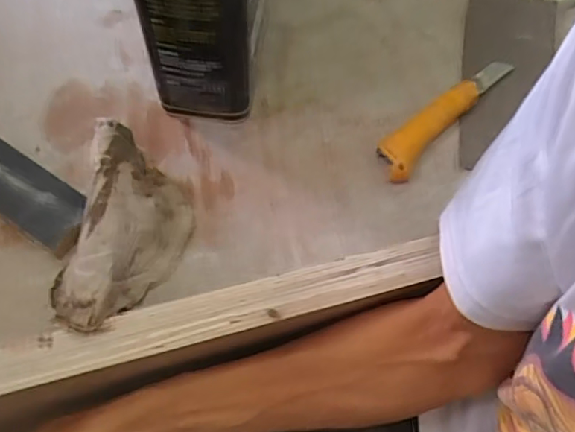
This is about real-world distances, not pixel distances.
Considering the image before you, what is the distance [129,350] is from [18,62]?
332 millimetres

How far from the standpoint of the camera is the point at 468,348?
14.97 inches

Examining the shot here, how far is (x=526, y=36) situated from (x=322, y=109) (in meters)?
0.24

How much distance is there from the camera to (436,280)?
0.41 meters

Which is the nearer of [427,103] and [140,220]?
[140,220]

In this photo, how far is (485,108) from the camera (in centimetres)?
53.7

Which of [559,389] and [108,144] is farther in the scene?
[108,144]

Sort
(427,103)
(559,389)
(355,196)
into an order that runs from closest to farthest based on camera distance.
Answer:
(559,389), (355,196), (427,103)

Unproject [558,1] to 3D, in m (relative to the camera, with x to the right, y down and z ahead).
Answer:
(0.291, -0.230, 0.588)

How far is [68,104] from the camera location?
0.52m

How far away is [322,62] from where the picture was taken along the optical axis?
1.823 feet

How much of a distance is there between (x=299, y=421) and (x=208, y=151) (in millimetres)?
250

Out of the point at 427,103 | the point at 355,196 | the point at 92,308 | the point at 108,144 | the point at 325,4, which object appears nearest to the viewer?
the point at 92,308

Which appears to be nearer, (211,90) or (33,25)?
(211,90)

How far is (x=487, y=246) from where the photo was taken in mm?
311

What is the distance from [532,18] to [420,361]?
1.313ft

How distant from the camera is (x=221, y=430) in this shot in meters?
0.41

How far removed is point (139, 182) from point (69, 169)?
0.08m

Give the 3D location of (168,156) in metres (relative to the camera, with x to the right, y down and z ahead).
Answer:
(-0.108, -0.055, 0.498)

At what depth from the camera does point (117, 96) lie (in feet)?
1.74

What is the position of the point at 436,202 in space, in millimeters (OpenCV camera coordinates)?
(134, -12, 490)

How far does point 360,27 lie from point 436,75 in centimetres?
9.9

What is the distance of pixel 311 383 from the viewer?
0.40m
